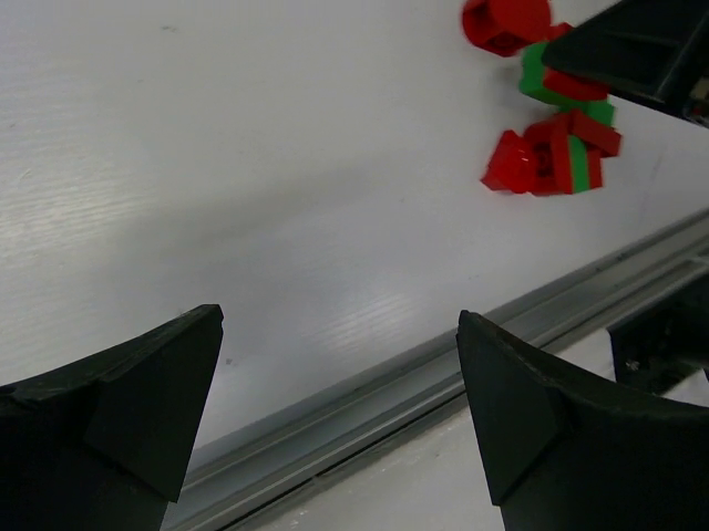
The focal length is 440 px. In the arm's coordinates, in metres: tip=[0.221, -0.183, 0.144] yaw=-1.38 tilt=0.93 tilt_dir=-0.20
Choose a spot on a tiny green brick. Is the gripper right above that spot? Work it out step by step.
Tiny green brick: at (577, 149)
Spot straight below the gripper: (246, 286)
Gap right in the image: about 0.255 m
Gap up in the image: about 0.104 m
Image right, in the arm's axes = (cos(yaw), sin(yaw)) = (cos(-1.38), sin(-1.38)) = (0.190, -0.982)
Image up, in the arm's axes = (-sin(yaw), cos(yaw)) = (0.982, 0.190)
Move = gap right * image right + gap up * image up = 0.255 * (0.190, -0.982) + 0.104 * (0.982, 0.190) = (0.151, -0.231) m
New position = tip + move = (0.221, -0.183) + (0.151, -0.231) = (0.372, -0.414) m
Length of the move = sqrt(0.151^2 + (-0.231)^2) = 0.276 m
Lined up (within 0.02 m)? 0.276 >= 0.02, so no
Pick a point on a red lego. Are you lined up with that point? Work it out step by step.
Red lego: at (501, 27)
Spot straight below the gripper: (246, 286)
Gap right in the image: about 0.169 m
Gap up in the image: about 0.180 m
Image right, in the arm's axes = (cos(yaw), sin(yaw)) = (cos(-1.38), sin(-1.38)) = (0.190, -0.982)
Image up, in the arm's axes = (-sin(yaw), cos(yaw)) = (0.982, 0.190)
Move = gap right * image right + gap up * image up = 0.169 * (0.190, -0.982) + 0.180 * (0.982, 0.190) = (0.209, -0.132) m
New position = tip + move = (0.221, -0.183) + (0.209, -0.132) = (0.430, -0.315) m
Length of the move = sqrt(0.209^2 + (-0.132)^2) = 0.247 m
Lined up (within 0.02 m)? 0.247 >= 0.02, so no
